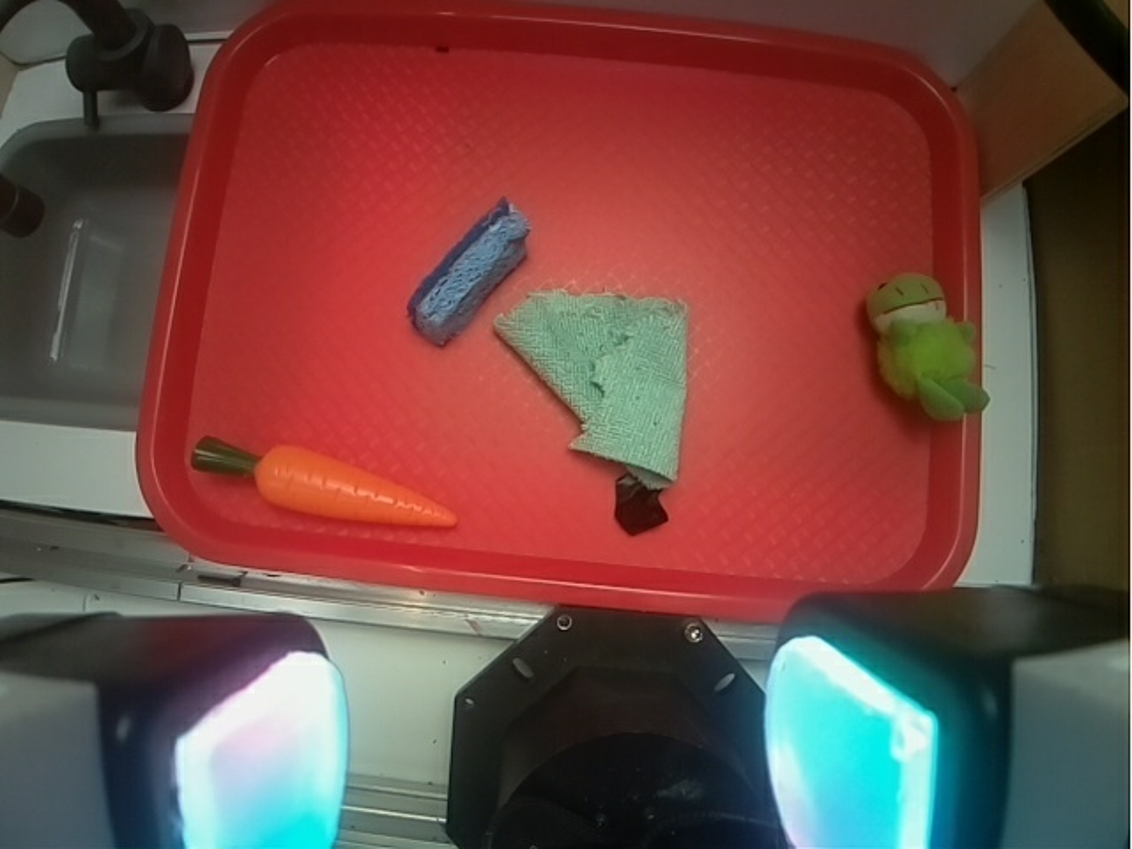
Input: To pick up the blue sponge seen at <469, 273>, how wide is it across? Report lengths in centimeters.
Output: 2.6 cm
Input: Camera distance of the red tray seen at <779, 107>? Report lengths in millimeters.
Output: 301 mm
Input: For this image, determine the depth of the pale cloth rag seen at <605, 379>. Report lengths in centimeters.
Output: 27.3 cm
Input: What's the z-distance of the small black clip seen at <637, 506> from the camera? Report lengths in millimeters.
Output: 276 mm
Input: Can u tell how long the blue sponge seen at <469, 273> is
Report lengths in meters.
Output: 0.073 m
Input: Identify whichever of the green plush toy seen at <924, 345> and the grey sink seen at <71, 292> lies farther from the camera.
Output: The grey sink
